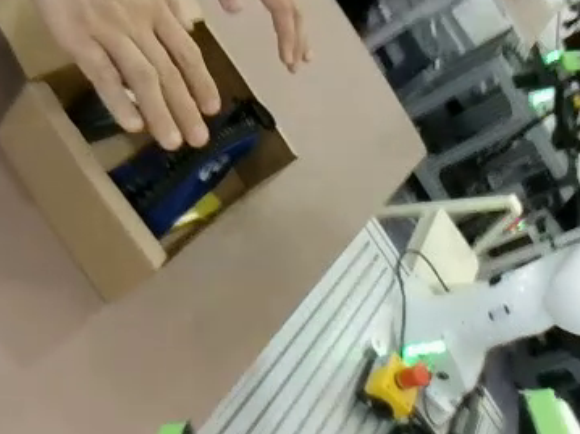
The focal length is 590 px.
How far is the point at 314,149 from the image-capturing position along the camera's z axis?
2.588 ft

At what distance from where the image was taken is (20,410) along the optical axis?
0.395 meters

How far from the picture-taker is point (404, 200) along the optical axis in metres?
2.648

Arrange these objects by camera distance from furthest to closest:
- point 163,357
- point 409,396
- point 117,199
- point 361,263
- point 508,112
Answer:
1. point 508,112
2. point 361,263
3. point 409,396
4. point 163,357
5. point 117,199

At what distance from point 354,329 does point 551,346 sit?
238.2 centimetres

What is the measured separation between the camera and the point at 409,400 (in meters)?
0.854

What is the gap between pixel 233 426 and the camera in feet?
2.249

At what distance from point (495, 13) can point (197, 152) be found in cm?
366.2

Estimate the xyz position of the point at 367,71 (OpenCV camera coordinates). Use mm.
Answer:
(131, -254, 989)

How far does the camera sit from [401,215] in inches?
62.77

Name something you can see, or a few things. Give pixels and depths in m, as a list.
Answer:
- yellow emergency stop button (396, 376): 0.850 m

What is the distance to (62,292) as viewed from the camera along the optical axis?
46.0cm

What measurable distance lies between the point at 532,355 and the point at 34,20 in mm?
3023

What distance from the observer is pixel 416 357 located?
939 mm

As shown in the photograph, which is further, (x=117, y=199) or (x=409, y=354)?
(x=409, y=354)

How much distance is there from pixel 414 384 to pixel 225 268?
1.301ft

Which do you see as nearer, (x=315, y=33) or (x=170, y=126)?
(x=170, y=126)

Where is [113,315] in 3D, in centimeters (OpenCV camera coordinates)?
(-15.4, 8.3, 48.7)
